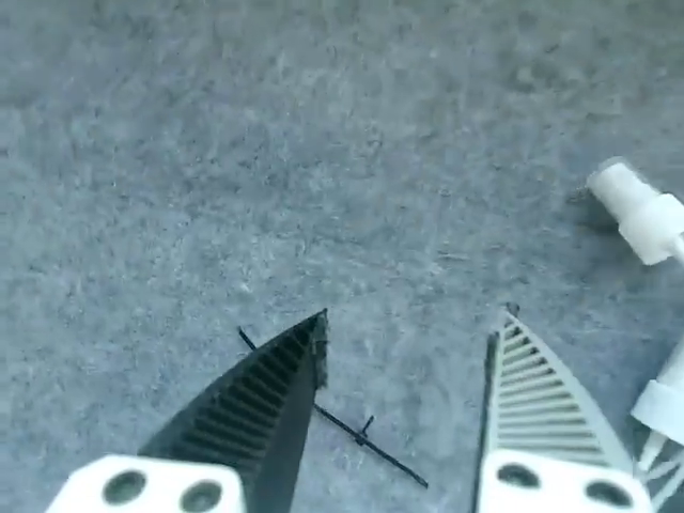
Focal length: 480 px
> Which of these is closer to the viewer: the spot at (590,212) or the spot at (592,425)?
The spot at (592,425).
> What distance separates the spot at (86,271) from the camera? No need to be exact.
246 mm.
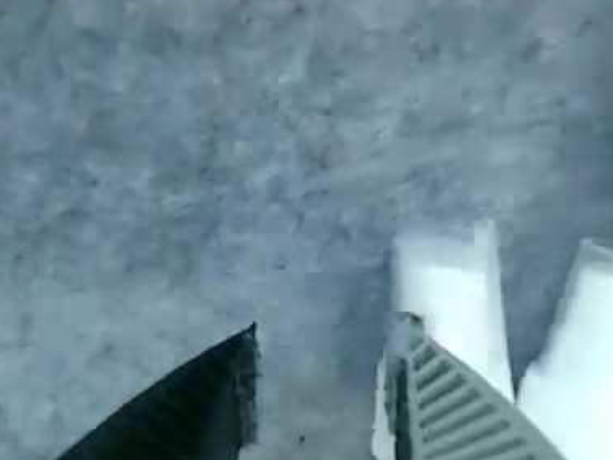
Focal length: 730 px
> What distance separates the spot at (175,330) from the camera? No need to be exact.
141 mm.
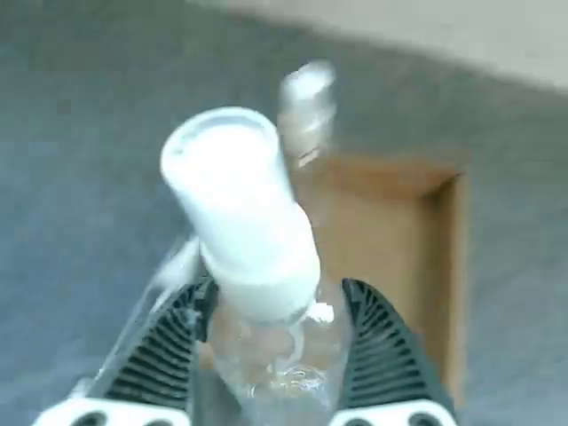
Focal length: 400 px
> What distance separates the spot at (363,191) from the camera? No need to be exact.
321 mm.
